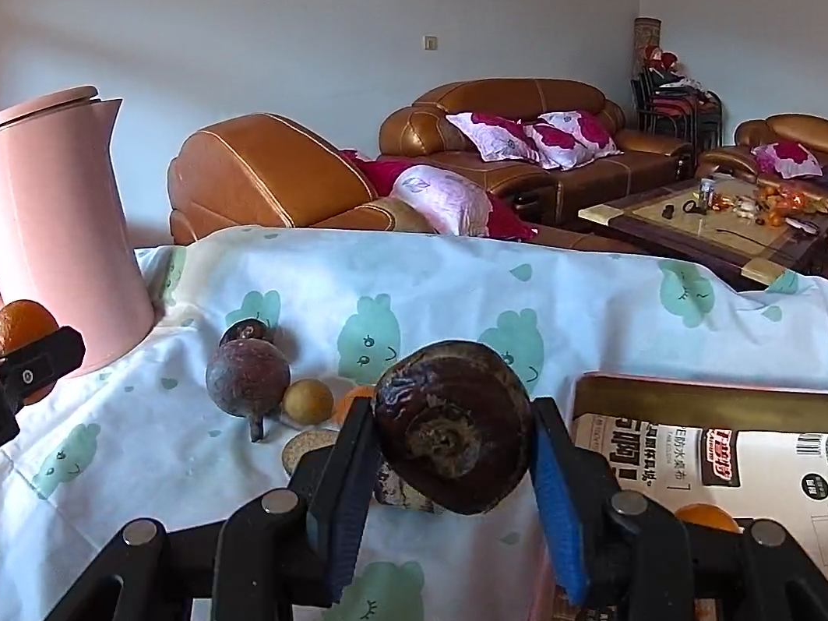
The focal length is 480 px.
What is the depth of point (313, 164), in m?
1.20
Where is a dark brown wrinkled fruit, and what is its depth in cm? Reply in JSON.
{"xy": [452, 437], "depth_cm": 10.1}
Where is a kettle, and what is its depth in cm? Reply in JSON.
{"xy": [55, 234], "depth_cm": 26.4}
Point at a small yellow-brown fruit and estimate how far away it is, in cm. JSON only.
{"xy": [308, 400], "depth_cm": 25.7}
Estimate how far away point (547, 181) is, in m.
2.25
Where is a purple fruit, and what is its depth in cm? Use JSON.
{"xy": [248, 379], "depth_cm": 24.6}
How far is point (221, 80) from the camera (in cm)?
198.0
